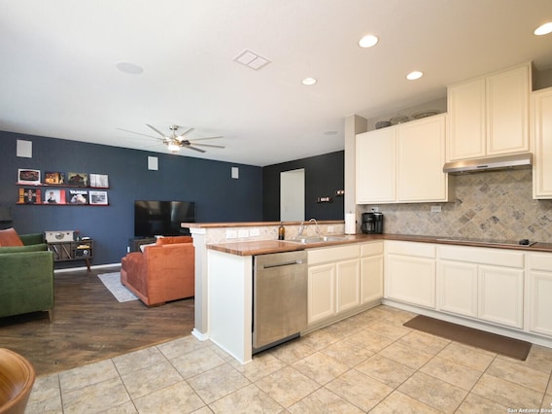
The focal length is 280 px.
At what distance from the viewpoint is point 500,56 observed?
2.59 m

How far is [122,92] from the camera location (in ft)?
11.4

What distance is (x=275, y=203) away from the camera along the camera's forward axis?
867 cm

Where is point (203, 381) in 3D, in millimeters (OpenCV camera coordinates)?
(-527, 1273, 2064)

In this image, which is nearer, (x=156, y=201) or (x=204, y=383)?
(x=204, y=383)

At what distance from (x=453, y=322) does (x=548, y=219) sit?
56.6 inches

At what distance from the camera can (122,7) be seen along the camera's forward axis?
2.01 metres

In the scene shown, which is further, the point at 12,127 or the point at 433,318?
the point at 12,127

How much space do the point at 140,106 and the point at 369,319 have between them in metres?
4.03

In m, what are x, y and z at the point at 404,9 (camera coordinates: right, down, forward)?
(0.92, -1.41, 1.99)

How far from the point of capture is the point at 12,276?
3.17m

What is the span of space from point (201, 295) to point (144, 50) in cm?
234

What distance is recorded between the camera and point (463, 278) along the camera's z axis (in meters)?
2.90

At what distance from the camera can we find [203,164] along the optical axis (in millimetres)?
7803

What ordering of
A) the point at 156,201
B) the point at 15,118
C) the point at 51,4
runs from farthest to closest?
the point at 156,201
the point at 15,118
the point at 51,4

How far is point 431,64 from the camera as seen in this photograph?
2.75 m

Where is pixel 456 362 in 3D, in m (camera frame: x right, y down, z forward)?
(1.47, 1.27, 2.27)

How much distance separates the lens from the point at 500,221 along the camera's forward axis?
3.13m

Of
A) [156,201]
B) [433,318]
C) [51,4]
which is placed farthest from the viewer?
[156,201]

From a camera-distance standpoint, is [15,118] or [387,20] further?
[15,118]

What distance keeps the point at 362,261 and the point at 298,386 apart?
1672 mm

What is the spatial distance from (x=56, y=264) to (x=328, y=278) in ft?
18.7

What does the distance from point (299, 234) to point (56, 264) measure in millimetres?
5282
